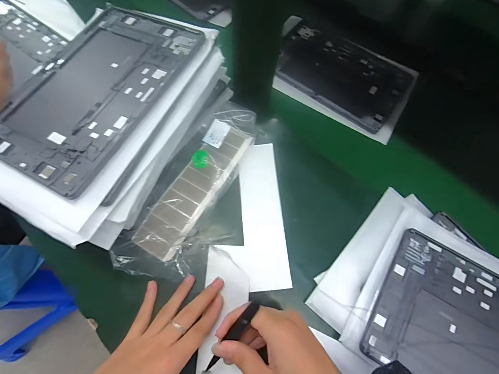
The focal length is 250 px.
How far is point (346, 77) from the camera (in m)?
0.455
